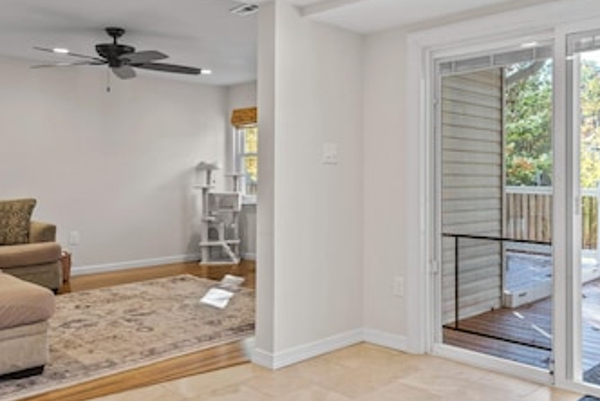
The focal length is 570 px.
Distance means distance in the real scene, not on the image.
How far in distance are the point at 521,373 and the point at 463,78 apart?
184 centimetres

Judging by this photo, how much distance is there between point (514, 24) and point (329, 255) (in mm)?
1842

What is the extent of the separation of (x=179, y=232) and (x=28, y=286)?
426 cm

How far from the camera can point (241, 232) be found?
7.95 m

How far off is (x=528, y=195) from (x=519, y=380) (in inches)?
41.6

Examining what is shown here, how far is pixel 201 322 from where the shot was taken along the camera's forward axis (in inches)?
179

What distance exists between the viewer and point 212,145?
807 centimetres

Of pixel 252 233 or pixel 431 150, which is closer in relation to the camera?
pixel 431 150

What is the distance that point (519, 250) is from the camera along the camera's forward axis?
3417 mm

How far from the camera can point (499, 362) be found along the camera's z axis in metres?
3.38

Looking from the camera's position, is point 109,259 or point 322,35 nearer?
point 322,35

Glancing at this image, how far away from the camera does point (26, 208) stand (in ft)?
19.4

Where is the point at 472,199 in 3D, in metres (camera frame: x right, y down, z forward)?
(1.12, -0.01, 3.66)

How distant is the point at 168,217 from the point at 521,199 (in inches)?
208

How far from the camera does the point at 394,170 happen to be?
12.7 feet

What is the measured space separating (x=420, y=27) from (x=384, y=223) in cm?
133

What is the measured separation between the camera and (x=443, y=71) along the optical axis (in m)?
3.68

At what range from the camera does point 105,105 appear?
701 centimetres

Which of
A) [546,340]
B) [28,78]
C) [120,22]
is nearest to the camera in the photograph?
[546,340]

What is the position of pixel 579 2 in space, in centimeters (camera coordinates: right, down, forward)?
(146, -103, 290)

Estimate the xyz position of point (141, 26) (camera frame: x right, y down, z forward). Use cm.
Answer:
(-138, -153, 500)

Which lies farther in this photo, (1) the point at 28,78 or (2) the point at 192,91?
(2) the point at 192,91

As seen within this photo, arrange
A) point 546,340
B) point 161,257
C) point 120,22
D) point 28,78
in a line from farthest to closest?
point 161,257 > point 28,78 > point 120,22 > point 546,340
